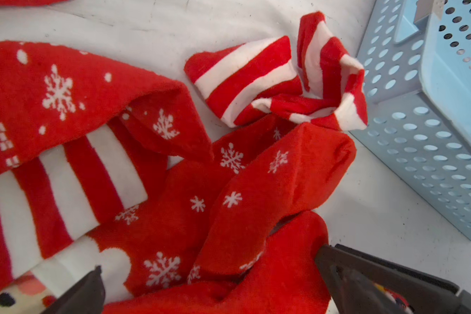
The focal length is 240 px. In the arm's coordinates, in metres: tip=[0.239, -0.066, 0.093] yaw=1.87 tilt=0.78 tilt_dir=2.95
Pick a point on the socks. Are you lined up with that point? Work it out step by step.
Socks: at (177, 206)
Going straight down, the gripper lands at: (185, 253)
Offset right in the picture ≈ -0.004 m
Offset up in the picture ≈ 0.028 m
Picture right, in the arm's axes = (cos(yaw), sin(yaw)) = (cos(1.87), sin(1.87)) = (-0.295, 0.956)
Picture up, in the arm's axes = (-sin(yaw), cos(yaw)) = (-0.956, -0.295)
Move = offset right × picture right + offset up × picture up = -0.004 × (-0.295, 0.956) + 0.028 × (-0.956, -0.295) = (-0.026, -0.012) m
New position = tip + move = (0.239, -0.066) + (-0.026, -0.012) = (0.213, -0.078) m
Length of the move = √((-0.026)² + (-0.012)²) = 0.029 m
Lined up (within 0.02 m)? 0.029 ≥ 0.02, so no
